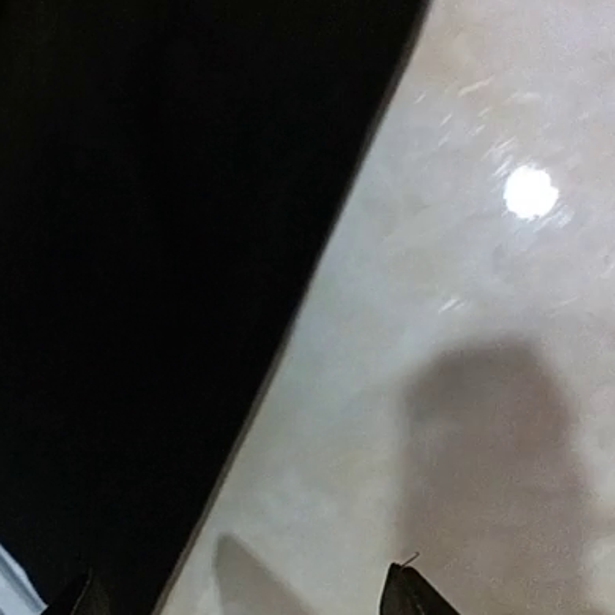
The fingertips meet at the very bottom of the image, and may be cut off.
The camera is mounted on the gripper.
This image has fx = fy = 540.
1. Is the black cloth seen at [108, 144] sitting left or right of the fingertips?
Left.
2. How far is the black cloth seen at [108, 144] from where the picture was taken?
16.1 centimetres.
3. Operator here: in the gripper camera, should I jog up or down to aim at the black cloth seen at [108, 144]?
Up.
